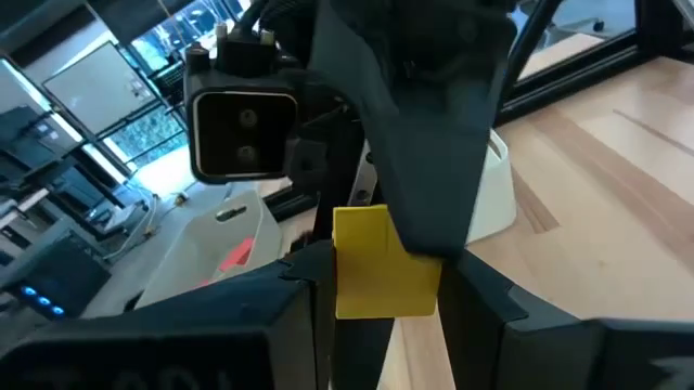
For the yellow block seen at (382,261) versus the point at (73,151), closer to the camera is the yellow block seen at (382,261).
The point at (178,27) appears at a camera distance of 13 feet.
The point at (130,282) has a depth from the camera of 9 feet.
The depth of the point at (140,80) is 14 feet.
